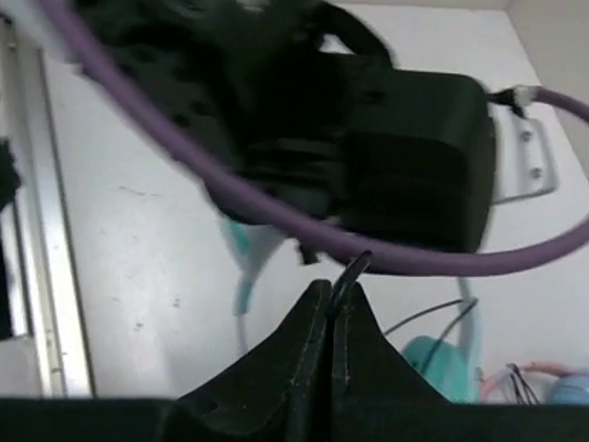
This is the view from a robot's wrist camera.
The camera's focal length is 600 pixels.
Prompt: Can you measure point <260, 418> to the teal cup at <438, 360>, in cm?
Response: 36.6 cm

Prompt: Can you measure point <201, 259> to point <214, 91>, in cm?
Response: 44.7 cm

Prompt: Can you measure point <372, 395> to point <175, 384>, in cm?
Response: 51.9 cm

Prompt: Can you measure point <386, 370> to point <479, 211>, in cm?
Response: 14.9 cm

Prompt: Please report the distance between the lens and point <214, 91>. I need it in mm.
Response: 192 mm

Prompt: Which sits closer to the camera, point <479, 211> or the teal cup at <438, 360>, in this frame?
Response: point <479, 211>

